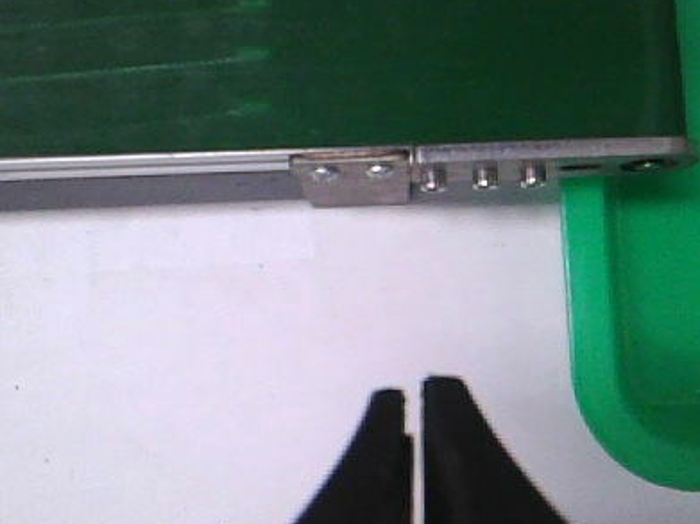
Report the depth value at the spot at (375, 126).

24.5 centimetres

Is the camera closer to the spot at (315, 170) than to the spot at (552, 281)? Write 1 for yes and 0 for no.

1

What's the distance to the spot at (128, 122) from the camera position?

24.7 centimetres

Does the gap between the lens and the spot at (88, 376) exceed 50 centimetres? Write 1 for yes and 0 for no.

0

